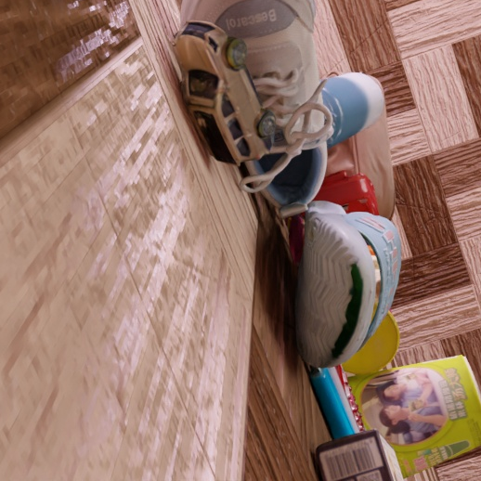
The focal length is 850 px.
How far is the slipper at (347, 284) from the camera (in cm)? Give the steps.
Edge pixels: (336, 204), (316, 368)
True size across the line of sight ≈ 12.5 cm
Size in the image = sqrt((336 - 316)^2 + (368 - 204)^2) = 165 px
Distance = focal length * true size / size in the image = 850 * 12.5 / 165 = 64.4 cm
